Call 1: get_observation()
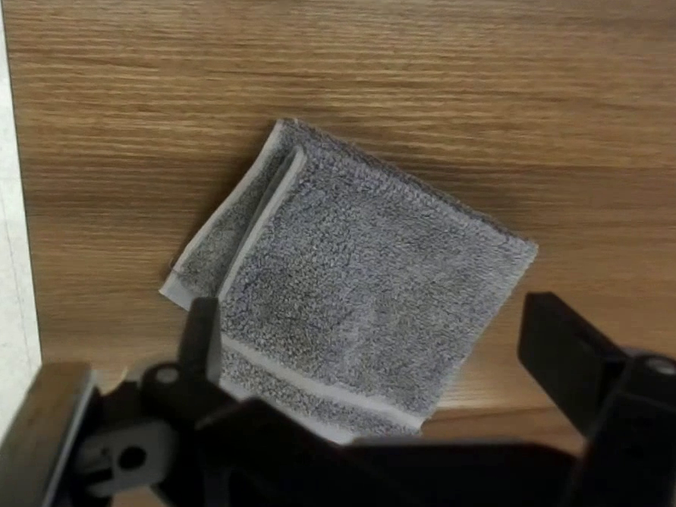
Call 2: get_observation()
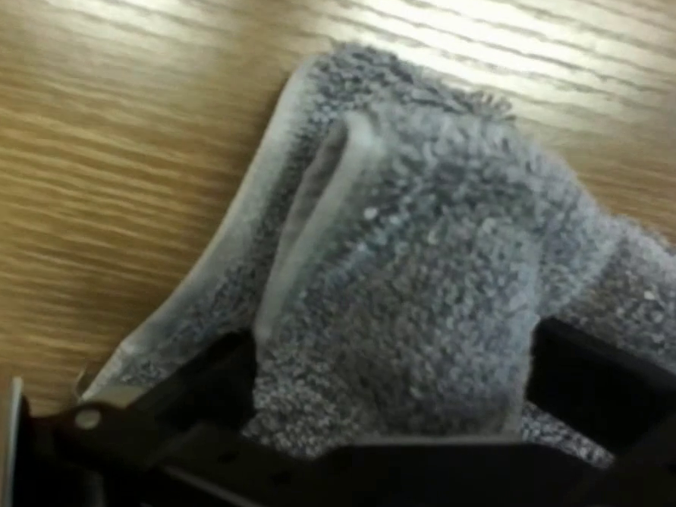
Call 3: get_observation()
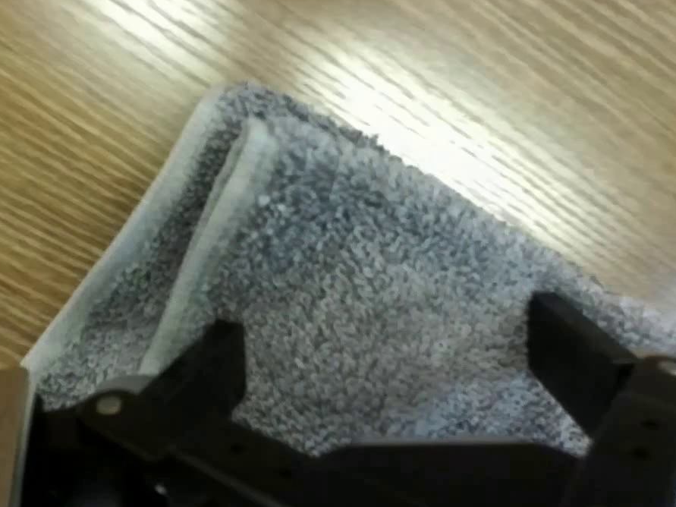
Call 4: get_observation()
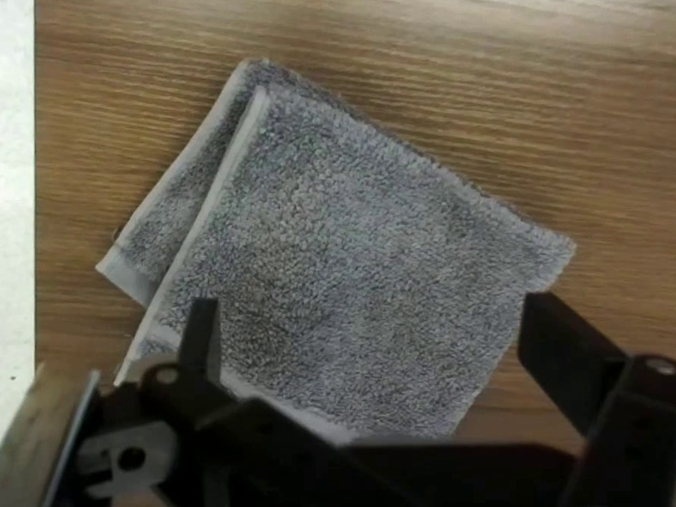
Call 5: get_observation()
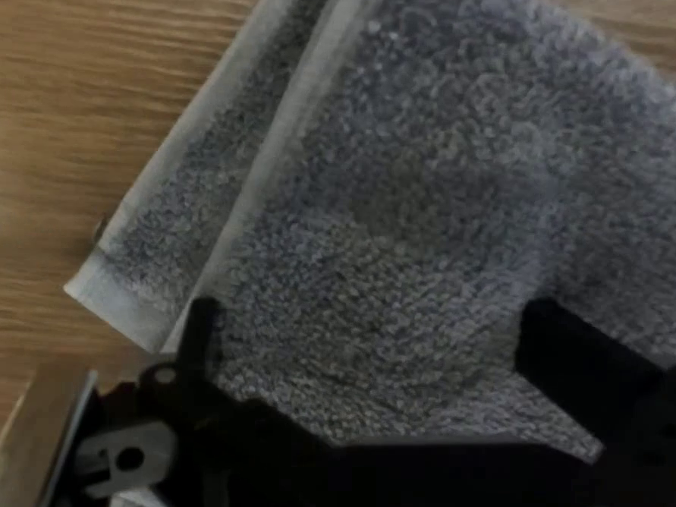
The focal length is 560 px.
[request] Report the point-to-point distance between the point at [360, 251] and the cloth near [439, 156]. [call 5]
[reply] My estimate is 1.3 in.
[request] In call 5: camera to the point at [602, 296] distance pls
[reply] That's 6.5 in.
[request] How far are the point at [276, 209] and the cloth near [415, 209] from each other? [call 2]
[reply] Roughly 1.3 in in a straight line.
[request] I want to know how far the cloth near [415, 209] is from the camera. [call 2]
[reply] It's about 5.3 in away.
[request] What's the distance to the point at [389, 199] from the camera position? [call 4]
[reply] Somewhere near 10.7 in.
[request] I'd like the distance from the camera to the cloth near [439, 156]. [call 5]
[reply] About 5.8 in.
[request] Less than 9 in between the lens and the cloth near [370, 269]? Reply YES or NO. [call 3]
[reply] YES
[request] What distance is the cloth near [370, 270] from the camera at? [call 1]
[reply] Its depth is about 13.5 in.
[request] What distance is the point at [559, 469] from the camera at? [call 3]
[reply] Looks like 3.7 in.
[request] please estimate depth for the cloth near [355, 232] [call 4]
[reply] The cloth near [355, 232] sits about 10.8 in away.
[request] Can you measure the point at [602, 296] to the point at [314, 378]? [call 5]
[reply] Estimated: 3.4 in.
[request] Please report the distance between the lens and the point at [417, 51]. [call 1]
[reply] Roughly 12.2 in.
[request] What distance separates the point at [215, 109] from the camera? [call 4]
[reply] Close to 10.0 in.
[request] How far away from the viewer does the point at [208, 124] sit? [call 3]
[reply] Somewhere near 5.5 in.
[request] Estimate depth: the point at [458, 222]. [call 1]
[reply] Its depth is about 13.4 in.
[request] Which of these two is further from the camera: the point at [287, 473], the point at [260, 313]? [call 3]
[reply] Farther: the point at [260, 313]
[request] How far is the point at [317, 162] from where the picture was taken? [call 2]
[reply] Roughly 5.3 in from the viewpoint.
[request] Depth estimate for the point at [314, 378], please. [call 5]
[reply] It's 6.6 in away.
